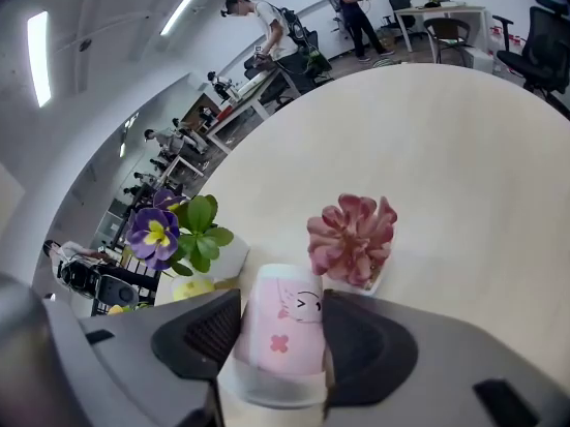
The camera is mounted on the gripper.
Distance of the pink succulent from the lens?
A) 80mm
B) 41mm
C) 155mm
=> A)
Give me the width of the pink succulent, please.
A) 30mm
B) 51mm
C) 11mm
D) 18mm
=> B)
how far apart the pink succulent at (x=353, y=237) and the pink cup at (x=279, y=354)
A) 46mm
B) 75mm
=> B)
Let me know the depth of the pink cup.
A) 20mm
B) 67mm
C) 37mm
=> B)
